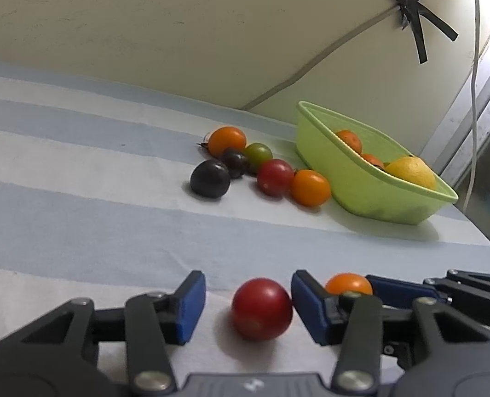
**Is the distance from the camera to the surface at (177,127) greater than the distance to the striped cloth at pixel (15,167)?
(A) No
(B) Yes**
B

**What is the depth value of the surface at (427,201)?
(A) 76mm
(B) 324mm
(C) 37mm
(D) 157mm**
B

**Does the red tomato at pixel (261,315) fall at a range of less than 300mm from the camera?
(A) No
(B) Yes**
B

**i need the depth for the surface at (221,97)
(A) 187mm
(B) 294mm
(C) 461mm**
C

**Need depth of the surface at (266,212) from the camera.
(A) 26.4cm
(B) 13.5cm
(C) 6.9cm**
A

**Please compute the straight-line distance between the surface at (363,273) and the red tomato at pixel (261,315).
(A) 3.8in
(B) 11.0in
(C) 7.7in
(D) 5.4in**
D

